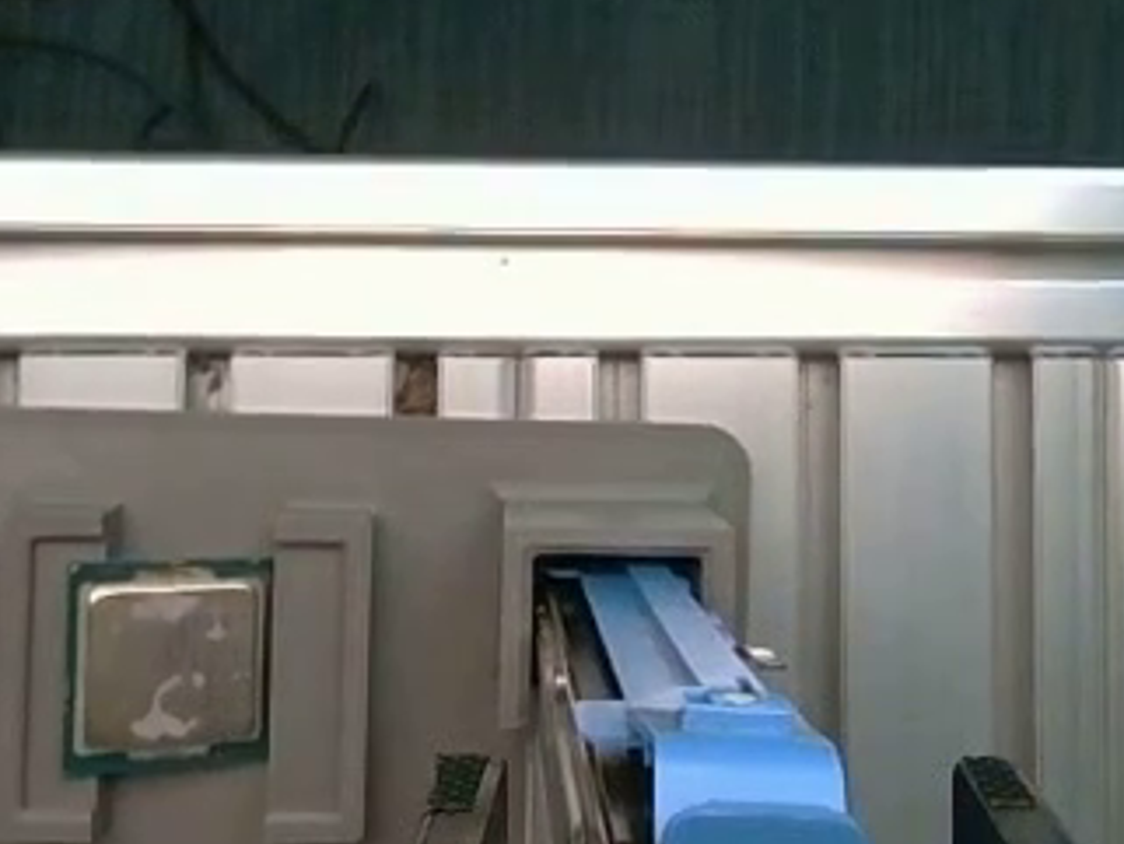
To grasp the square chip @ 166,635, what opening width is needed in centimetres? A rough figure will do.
3

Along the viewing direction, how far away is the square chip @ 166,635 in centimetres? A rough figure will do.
25

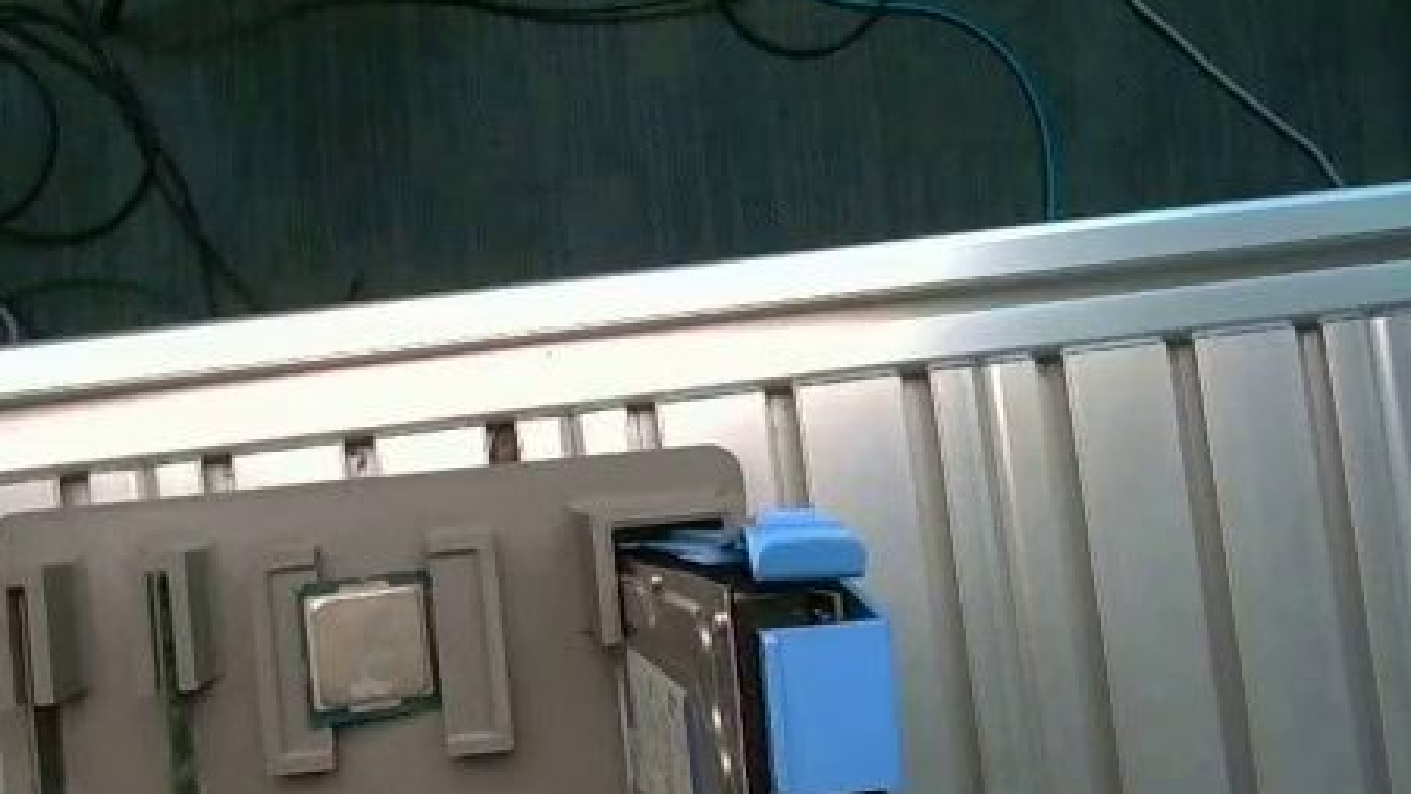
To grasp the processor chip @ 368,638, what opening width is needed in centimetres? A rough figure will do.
3

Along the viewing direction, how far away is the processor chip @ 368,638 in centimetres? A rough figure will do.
33

